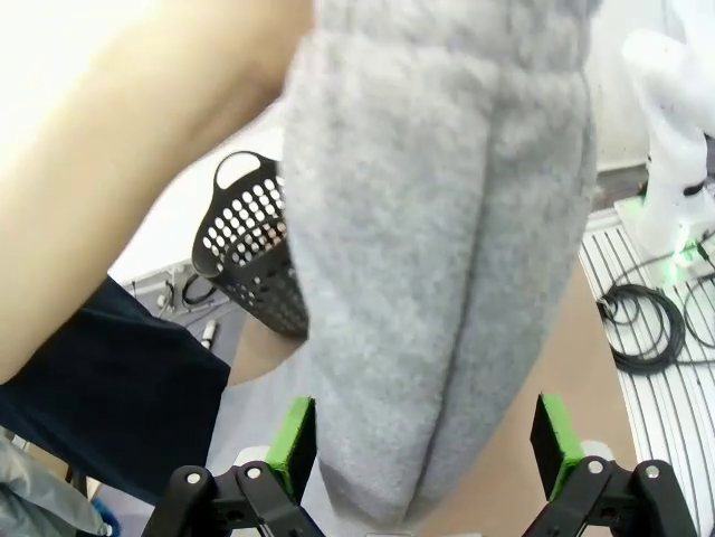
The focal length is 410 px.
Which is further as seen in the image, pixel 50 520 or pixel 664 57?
pixel 50 520

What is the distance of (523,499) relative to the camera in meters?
0.368

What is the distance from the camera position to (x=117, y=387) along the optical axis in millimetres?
456

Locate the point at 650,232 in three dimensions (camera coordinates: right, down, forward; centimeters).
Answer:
(55.6, -7.8, 62.3)

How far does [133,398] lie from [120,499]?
1626 mm

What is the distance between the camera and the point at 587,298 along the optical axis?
1.616 feet

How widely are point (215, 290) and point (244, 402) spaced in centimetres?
168.3

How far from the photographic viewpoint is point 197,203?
1.146 metres

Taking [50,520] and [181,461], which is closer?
[181,461]

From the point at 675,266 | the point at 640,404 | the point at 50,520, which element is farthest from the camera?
the point at 50,520

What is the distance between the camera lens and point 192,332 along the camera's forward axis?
2020 millimetres

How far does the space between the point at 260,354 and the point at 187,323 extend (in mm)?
1631

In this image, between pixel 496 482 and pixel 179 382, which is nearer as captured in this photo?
pixel 496 482

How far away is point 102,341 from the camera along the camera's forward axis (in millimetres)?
451

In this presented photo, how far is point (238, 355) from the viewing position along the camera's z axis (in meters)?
0.671

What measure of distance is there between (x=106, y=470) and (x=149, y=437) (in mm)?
83

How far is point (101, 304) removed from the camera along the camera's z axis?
1.600 feet

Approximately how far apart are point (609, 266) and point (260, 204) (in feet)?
2.209

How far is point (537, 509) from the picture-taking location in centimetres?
35.5

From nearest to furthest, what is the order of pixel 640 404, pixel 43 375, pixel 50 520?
pixel 43 375
pixel 640 404
pixel 50 520

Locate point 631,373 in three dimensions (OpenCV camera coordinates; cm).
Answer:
(43.7, 15.9, 52.7)

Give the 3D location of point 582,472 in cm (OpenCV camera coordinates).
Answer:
(5.6, 5.0, 8.1)

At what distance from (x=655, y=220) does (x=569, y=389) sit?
41.9cm
